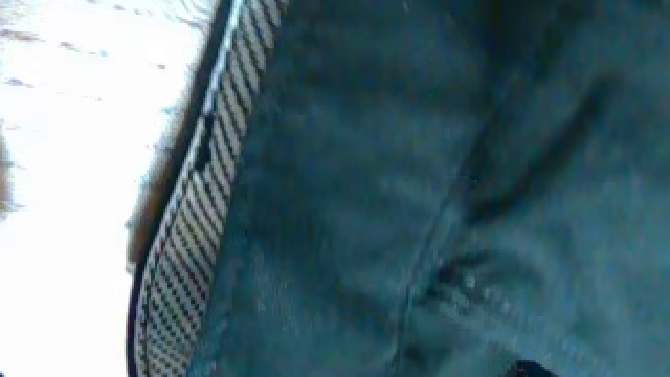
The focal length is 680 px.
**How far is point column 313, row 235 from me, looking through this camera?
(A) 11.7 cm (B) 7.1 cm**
(A)

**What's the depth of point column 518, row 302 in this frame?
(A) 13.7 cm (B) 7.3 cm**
(A)

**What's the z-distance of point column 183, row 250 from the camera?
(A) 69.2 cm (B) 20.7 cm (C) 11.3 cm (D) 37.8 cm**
(C)

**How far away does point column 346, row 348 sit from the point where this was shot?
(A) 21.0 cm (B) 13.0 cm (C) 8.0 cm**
(B)

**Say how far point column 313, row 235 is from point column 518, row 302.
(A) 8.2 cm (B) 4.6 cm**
(B)

